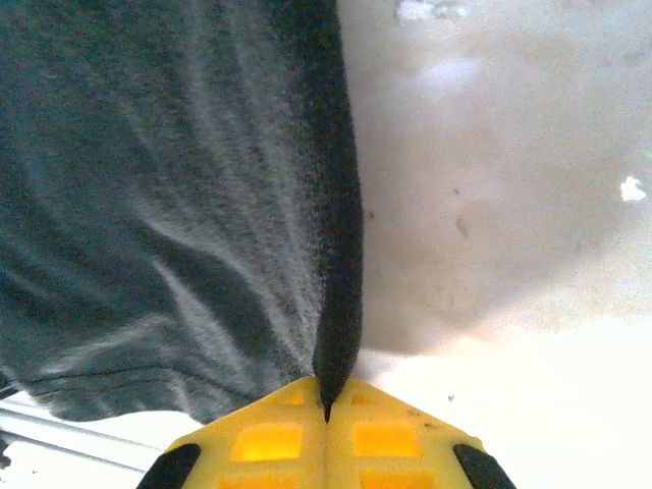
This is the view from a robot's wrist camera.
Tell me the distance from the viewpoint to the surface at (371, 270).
Around 3.5in
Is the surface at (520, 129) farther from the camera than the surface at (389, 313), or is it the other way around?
The surface at (389, 313)
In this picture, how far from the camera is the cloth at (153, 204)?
Around 3.9in
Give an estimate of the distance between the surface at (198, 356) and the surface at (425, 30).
Around 4.5in
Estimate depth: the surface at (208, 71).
Around 2.9in
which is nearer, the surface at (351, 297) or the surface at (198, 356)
The surface at (351, 297)
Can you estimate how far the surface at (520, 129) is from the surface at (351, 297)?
Around 1.9in
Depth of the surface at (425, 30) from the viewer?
Around 2.4in
